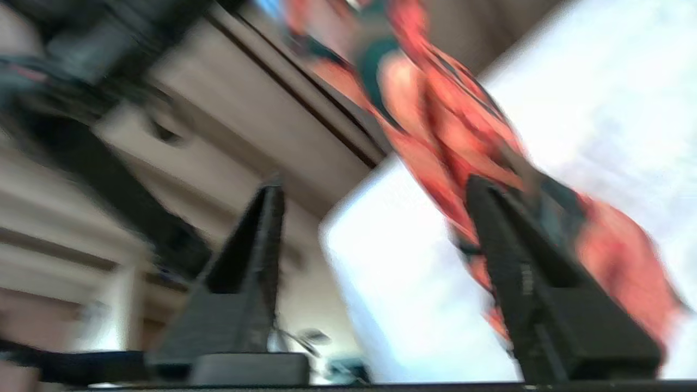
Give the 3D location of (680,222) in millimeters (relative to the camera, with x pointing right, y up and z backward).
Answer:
(522, -42, -544)

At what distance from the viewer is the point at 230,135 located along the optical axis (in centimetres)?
131.2

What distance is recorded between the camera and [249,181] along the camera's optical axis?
4.831 feet

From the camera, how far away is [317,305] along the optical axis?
181.9cm

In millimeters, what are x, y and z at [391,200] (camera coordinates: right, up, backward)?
(110, -11, -916)

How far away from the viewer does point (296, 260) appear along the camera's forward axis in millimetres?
1956

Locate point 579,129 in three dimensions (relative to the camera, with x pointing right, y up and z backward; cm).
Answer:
(46.8, 13.6, -70.4)

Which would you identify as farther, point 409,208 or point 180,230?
point 409,208

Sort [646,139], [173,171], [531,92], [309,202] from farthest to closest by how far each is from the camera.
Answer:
[309,202] → [173,171] → [531,92] → [646,139]

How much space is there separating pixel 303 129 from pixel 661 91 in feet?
3.515

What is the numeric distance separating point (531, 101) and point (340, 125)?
30.59 inches

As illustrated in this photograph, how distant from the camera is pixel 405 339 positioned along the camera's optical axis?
28.90 inches

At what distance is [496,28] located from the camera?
54.04 inches

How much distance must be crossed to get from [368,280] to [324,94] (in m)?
0.774

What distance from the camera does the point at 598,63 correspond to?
2.425ft

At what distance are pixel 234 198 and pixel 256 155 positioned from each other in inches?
9.16

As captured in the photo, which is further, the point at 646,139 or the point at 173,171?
the point at 173,171

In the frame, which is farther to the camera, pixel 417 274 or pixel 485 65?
pixel 485 65

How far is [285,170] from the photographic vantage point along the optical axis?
4.920 ft

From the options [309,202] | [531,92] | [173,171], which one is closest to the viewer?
[531,92]

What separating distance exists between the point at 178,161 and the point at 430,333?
3.555 ft

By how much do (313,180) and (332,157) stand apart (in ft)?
0.468

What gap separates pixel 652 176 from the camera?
59.4 cm
